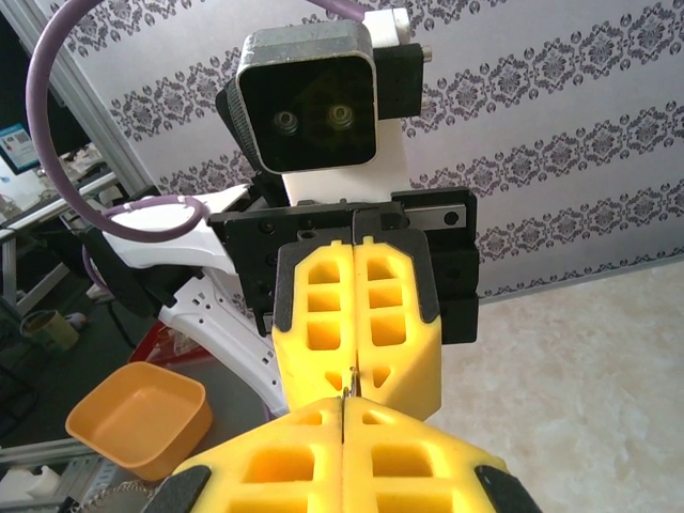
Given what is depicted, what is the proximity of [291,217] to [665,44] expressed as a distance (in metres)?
0.653

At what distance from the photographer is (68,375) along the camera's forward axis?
8.520ft

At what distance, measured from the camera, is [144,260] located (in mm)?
410

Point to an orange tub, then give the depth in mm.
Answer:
(134, 422), 767 mm

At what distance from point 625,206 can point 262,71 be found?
2.453 ft

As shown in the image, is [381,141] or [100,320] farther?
[100,320]

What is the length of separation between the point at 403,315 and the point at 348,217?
0.055 m

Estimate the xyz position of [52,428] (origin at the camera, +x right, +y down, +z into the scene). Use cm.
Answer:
(-155.0, 89.5, 222.6)

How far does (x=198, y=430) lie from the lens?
0.682m

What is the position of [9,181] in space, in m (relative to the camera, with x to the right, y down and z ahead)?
(-0.874, -0.210, 1.091)

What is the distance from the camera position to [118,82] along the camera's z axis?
0.630 m

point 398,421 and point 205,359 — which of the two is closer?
point 398,421

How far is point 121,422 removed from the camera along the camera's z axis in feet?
2.546

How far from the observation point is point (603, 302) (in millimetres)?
646

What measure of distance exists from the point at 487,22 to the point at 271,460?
0.629m

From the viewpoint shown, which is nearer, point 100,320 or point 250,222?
point 250,222

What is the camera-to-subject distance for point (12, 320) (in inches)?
115.33

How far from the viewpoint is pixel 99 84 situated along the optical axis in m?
0.633
